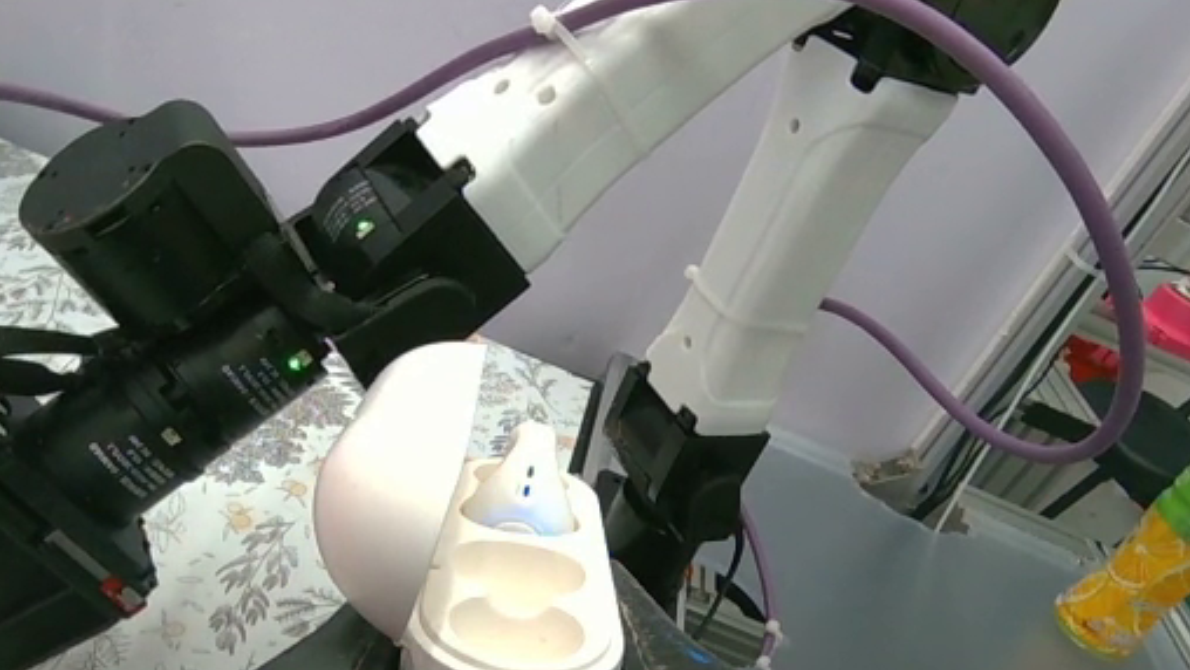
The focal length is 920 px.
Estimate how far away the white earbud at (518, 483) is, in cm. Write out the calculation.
Physical size ≈ 1.3 cm
Edges: (470, 495), (562, 474)
Size in the image = √((562 − 470)² + (495 − 474)²) = 94 px
Distance from the camera = focal length × physical size / size in the image = 920 × 1.3 / 94 = 12.7 cm
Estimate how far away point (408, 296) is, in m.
0.338
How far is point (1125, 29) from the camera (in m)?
0.631
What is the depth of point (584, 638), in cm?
9.9
